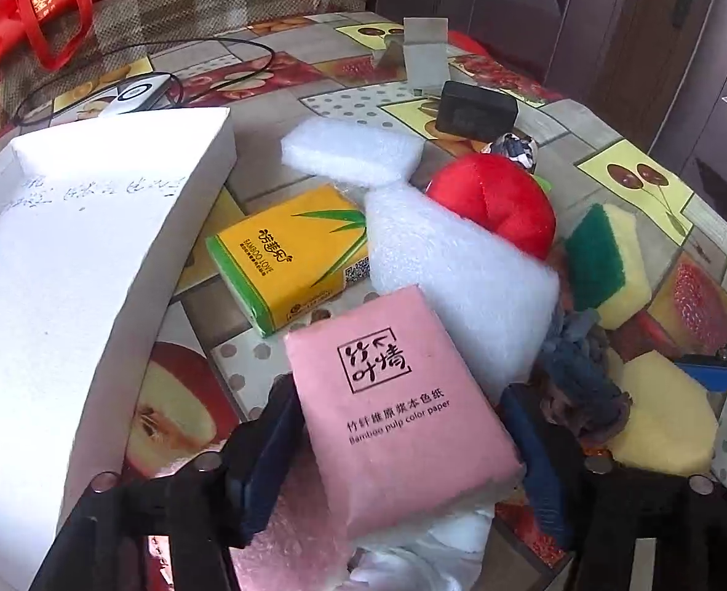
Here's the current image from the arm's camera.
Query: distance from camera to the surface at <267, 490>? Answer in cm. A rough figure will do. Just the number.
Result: 8
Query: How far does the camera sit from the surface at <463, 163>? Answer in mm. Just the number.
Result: 152
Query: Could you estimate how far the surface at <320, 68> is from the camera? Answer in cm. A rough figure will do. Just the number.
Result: 37
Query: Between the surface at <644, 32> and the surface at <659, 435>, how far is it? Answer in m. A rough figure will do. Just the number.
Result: 0.50
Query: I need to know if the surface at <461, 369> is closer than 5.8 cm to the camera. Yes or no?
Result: no
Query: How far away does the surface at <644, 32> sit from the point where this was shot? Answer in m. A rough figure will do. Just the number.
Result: 0.30
